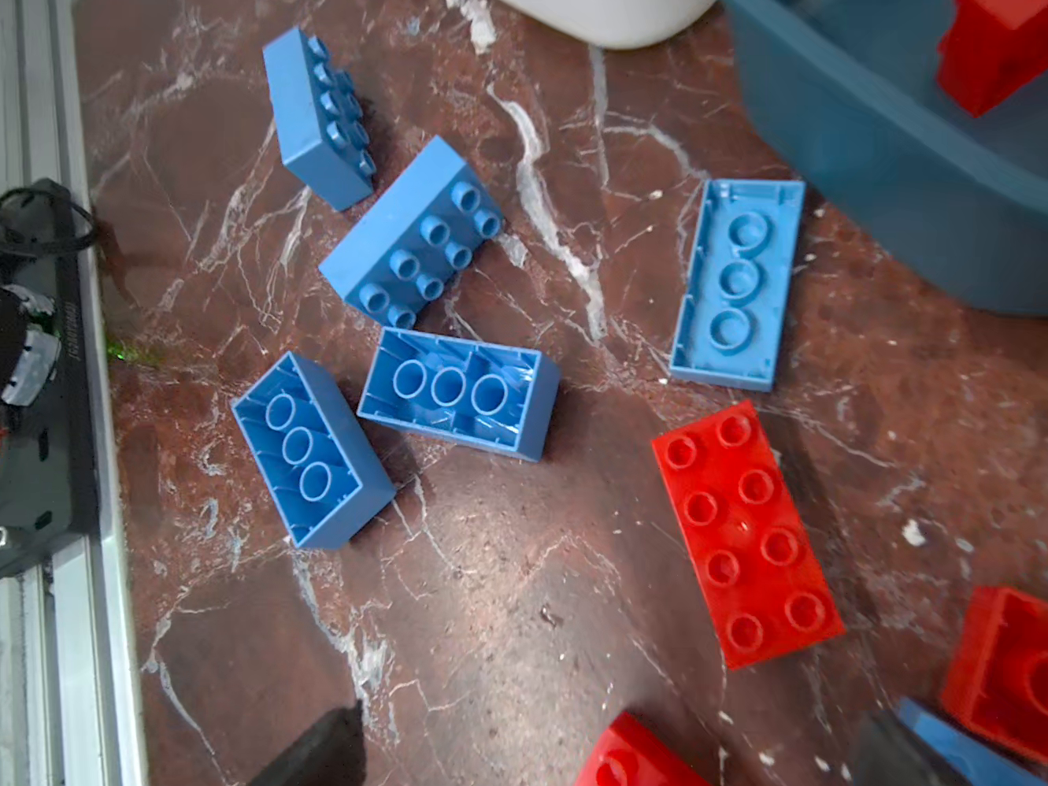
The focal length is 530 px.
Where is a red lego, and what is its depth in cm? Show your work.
Position in the image: (764, 589)
Endpoints: (690, 558), (798, 515)
Span in the image = √((798 − 690)² + (558 − 515)²) = 116 px
Actual span ≈ 3.1 cm
Depth = focal length × actual span ÷ span in the image = 530 × 3.1 ÷ 116 = 14.2 cm
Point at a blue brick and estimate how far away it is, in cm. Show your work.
Position in the image: (727, 336)
Endpoints: (688, 271), (788, 288)
Span in the image = √((788 − 688)² + (288 − 271)²) = 101 px
Actual span ≈ 3.2 cm
Depth = focal length × actual span ÷ span in the image = 530 × 3.2 ÷ 101 = 16.8 cm
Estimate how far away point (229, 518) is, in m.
0.22
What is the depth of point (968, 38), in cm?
15.5
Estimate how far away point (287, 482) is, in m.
0.20
